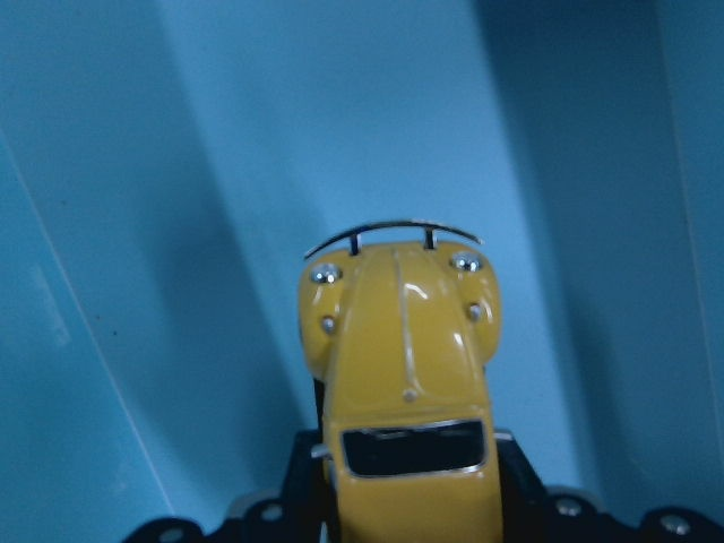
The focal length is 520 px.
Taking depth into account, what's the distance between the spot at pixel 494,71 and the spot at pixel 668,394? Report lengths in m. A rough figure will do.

Around 0.14 m, point to point.

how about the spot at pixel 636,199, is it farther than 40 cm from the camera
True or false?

False.

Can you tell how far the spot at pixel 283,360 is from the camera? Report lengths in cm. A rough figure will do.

Close to 19 cm.

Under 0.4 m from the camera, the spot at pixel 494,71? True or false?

True.

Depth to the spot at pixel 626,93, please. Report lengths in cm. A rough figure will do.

About 17 cm from the camera.

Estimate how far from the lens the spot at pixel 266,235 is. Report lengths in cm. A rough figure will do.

Approximately 18 cm.

